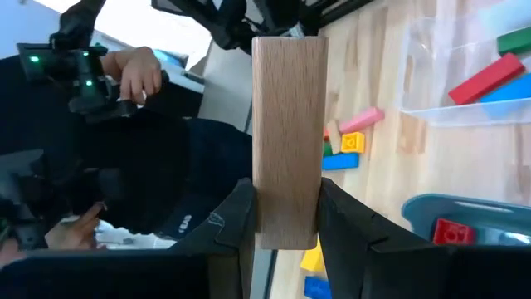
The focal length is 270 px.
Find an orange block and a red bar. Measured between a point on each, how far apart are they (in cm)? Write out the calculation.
Orange block: at (353, 140), depth ≈ 46.8 cm
Red bar: at (508, 67), depth ≈ 32.0 cm
Offset in the image plane ≈ 16.1 cm
Depth offset = 46.8 - 32.0 = 14.8 cm
Distance = √(offset in the image plane² + depth offset²) = √(16.1² + 14.8²) = 21.9 cm
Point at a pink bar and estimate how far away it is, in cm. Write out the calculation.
Position in the image: (371, 115)
Edge pixels: (340, 132), (381, 110)
Span in the image = √((381 - 340)² + (132 - 110)²) = 47 px
True span ≈ 7.9 cm
Depth = focal length × true span / span in the image = 270 × 7.9 / 47 = 45.4 cm
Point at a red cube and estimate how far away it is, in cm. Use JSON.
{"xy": [454, 232], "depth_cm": 31.2}
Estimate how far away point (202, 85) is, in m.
3.611
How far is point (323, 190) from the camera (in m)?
0.094
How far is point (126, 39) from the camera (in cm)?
306.9
